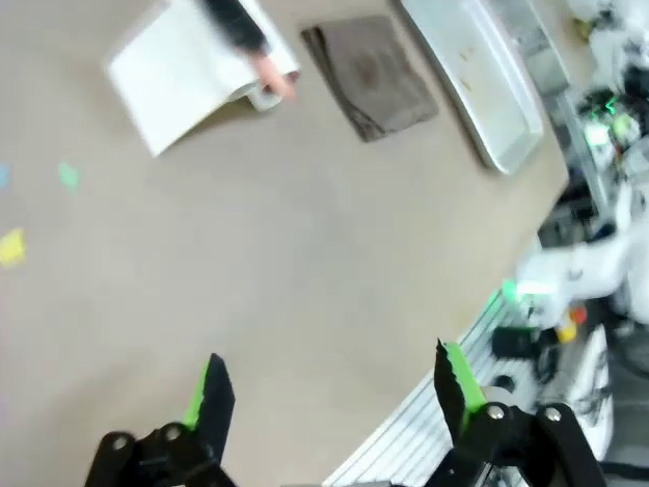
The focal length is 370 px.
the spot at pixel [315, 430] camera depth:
13.3 inches
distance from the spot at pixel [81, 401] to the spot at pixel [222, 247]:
6.9 inches
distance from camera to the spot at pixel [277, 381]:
12.8 inches
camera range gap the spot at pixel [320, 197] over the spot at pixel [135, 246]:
4.1 inches
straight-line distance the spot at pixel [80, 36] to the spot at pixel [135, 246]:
8.3 inches
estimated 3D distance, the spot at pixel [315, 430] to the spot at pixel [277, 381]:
2.7 inches
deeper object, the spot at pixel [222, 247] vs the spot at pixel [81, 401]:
the spot at pixel [222, 247]
